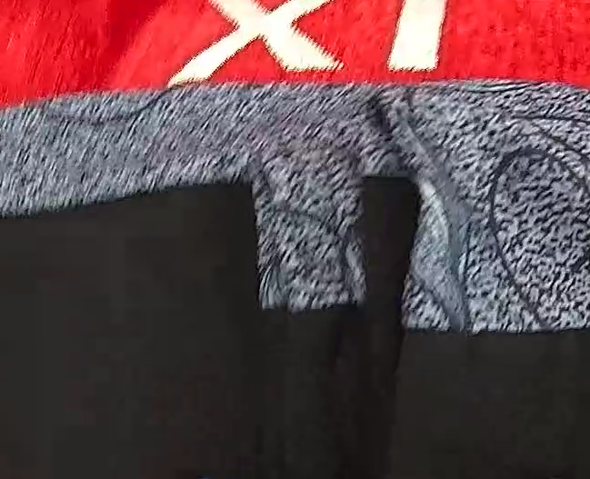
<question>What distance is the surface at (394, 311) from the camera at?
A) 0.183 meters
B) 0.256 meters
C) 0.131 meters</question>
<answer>C</answer>
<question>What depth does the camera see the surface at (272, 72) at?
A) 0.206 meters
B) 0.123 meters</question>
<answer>A</answer>
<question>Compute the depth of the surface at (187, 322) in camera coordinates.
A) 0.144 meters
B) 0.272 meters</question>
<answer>A</answer>
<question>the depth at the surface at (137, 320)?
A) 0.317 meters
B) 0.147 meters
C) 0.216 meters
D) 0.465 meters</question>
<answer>B</answer>
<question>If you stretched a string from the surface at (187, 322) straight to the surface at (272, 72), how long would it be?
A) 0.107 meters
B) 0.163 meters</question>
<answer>A</answer>
